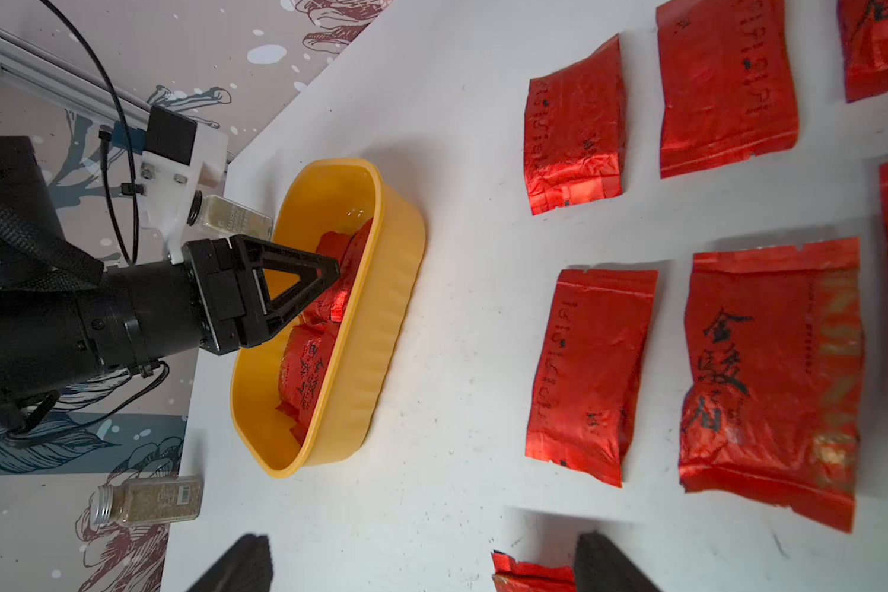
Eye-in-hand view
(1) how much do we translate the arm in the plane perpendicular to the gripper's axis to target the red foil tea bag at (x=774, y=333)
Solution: 5.4 inches to the right and 0.6 inches up, then it's aligned.
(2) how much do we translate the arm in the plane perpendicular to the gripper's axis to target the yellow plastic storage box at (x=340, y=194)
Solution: 3.2 inches to the left and 0.8 inches up, then it's aligned.
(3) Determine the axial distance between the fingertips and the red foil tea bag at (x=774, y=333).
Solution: Estimated 3.0 inches.
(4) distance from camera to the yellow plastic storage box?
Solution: Somewhere near 15.6 inches.
